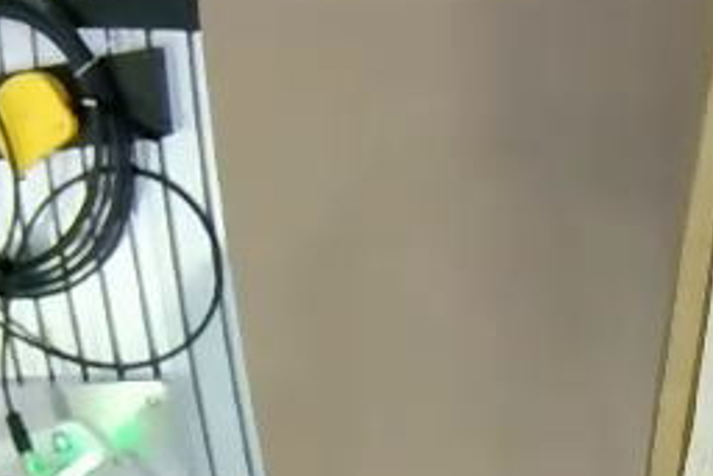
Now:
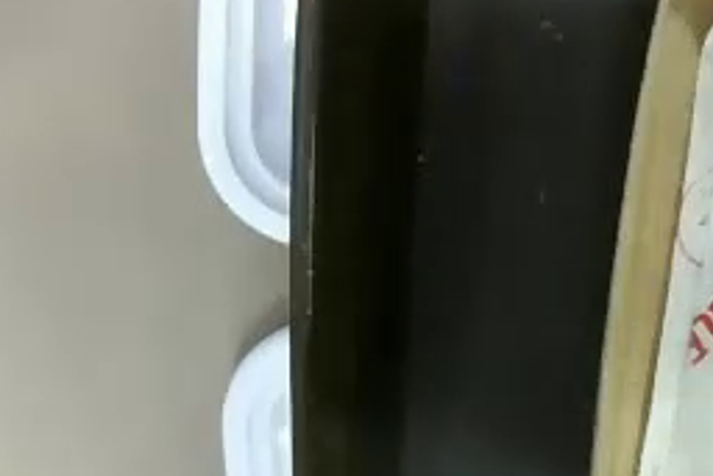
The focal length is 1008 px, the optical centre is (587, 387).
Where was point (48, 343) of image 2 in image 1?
out of view
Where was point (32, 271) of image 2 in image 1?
out of view
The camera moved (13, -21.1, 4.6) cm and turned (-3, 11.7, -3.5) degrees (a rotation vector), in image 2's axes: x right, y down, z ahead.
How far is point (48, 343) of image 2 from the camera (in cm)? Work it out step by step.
Match in image 1: out of view, so can't triangulate
Depth ≈ 37.7 cm
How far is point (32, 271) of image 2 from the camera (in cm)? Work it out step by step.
Match in image 1: out of view, so can't triangulate
Depth ≈ 36.3 cm
